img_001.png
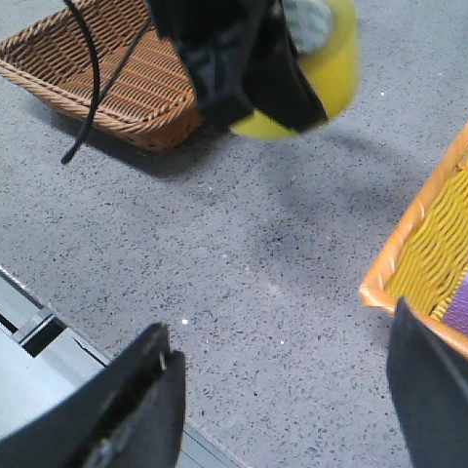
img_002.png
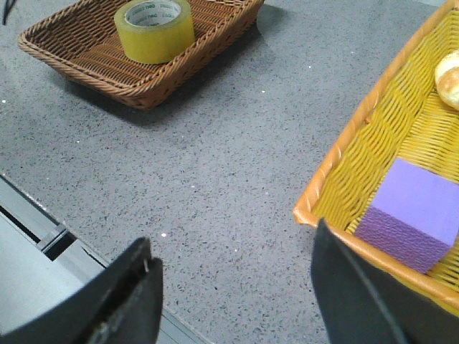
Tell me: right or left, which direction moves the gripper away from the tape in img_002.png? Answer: right
